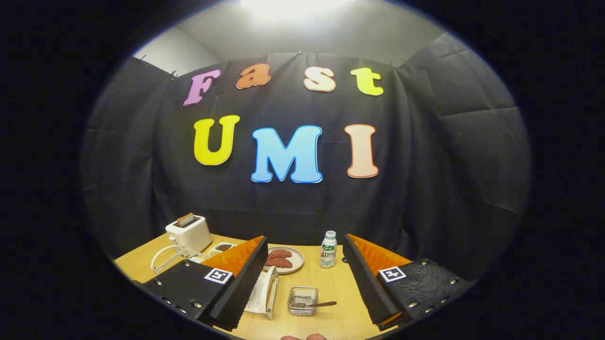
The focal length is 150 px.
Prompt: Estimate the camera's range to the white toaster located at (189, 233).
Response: about 18.2 inches

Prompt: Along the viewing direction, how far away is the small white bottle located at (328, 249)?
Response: about 19.3 inches

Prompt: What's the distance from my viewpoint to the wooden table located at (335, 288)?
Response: about 15.2 inches

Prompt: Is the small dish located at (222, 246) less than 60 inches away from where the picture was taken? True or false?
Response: true

